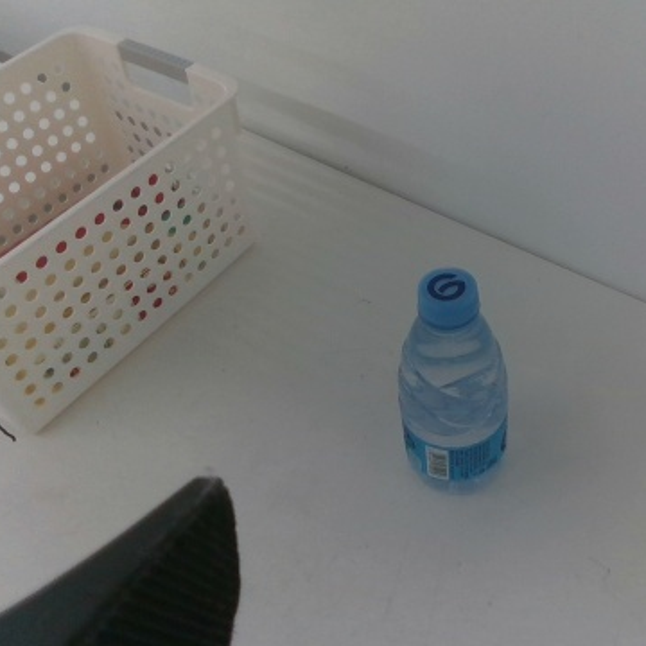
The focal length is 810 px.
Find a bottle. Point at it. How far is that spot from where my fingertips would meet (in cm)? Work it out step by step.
Where the fingertips would meet: pixel (485, 538), depth: about 11.9 cm
Bottle: pixel (453, 374), depth: about 43.1 cm
Forward = object depth - fingertip depth = 43.1 - 11.9 = 31.2 cm
Right of the fingertips: about 0.0 cm
Down from the fingertips: about -0.4 cm
Straight-line distance = sqrt(forward^2 + right^2 + down^2) = sqrt(31.2^2 + 0.0^2 + (-0.4)^2) = 31.2 cm
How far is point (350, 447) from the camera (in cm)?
54.8
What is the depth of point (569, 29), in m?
0.51
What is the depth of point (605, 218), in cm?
60.6
